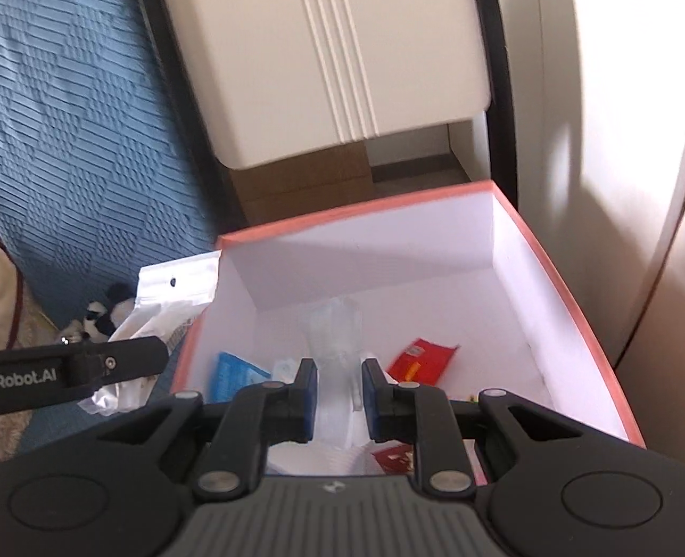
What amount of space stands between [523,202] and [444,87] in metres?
0.427

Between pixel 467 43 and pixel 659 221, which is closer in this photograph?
pixel 659 221

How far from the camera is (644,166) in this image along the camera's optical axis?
0.935ft

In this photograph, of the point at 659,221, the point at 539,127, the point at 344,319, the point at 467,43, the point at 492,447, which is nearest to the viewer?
the point at 492,447

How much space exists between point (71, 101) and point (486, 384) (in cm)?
52.6

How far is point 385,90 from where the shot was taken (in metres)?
0.355

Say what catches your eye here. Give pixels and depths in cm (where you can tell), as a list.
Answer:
- blue pack (236, 373): 33.2 cm
- small clear packet (336, 338)
- red pack (422, 355): 36.8 cm

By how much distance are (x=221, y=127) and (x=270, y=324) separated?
23.0 centimetres

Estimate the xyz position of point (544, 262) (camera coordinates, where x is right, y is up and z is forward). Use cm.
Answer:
(16.3, 1.2, 28.9)

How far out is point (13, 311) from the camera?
1.414 feet

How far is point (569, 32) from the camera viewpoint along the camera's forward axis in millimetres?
352

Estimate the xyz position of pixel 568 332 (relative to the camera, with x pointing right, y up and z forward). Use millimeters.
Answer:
(168, -40, 257)

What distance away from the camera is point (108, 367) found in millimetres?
117

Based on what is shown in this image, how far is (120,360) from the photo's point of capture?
125 mm

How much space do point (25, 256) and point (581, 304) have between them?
2.667 feet

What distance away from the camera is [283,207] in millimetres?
945

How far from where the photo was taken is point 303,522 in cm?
4.8

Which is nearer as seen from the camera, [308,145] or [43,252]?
[308,145]
